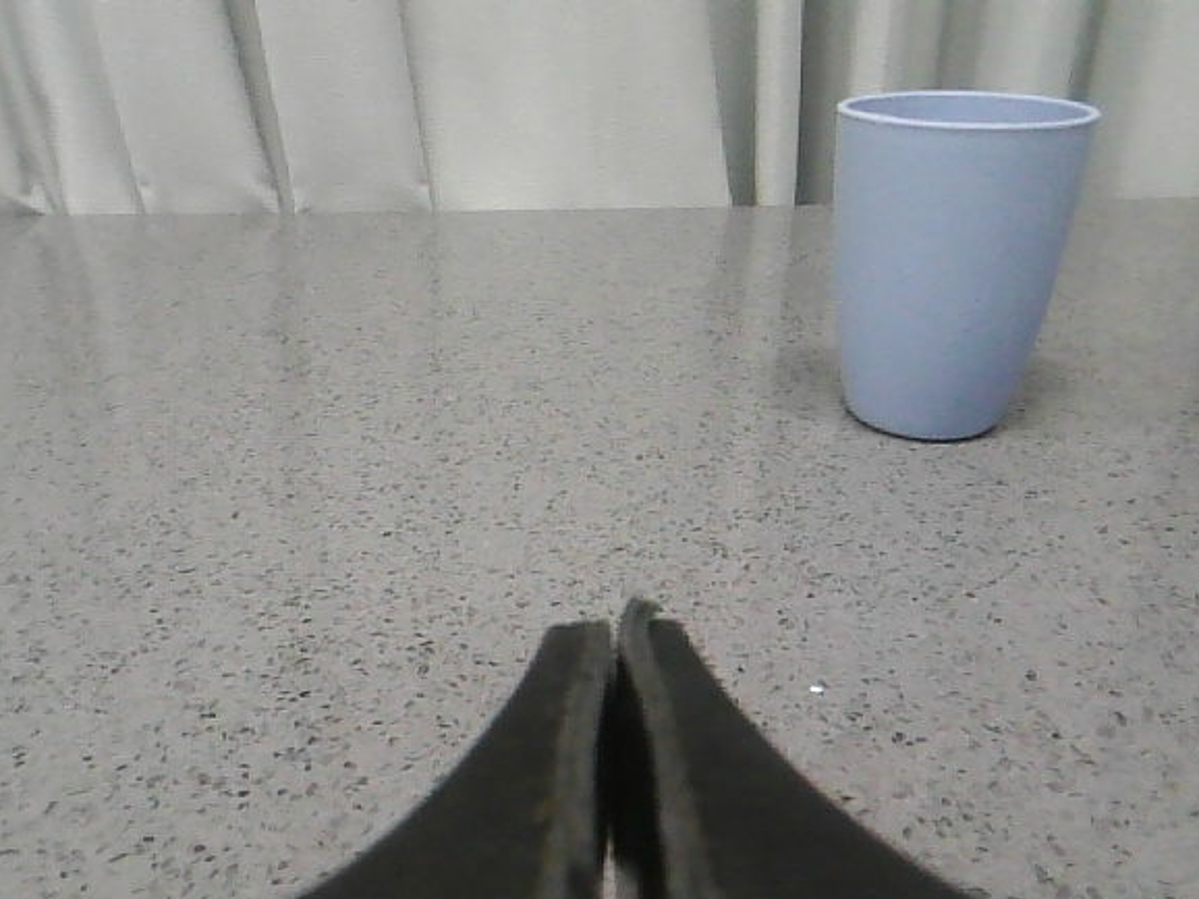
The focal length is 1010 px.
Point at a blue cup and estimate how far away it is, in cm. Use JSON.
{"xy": [957, 262], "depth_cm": 31.0}
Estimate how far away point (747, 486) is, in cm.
32.1
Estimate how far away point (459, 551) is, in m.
0.287
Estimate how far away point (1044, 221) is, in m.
0.306
